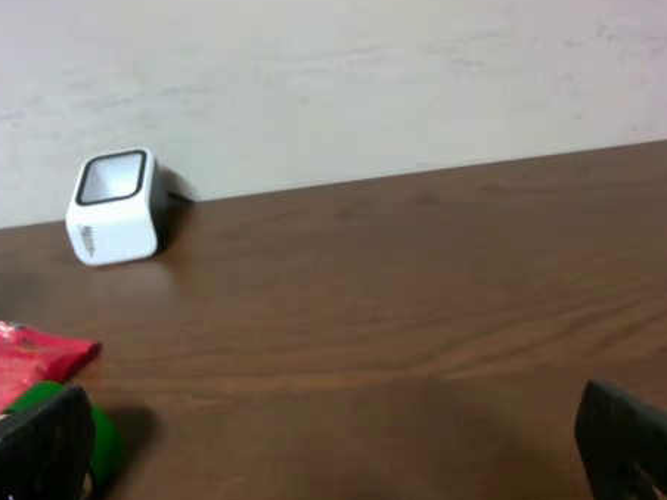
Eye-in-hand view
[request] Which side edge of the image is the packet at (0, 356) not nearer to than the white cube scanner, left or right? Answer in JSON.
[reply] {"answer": "right"}
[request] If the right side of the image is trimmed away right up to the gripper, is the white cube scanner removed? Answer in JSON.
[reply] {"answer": "no"}
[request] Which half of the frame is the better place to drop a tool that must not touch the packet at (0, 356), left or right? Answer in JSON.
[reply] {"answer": "right"}
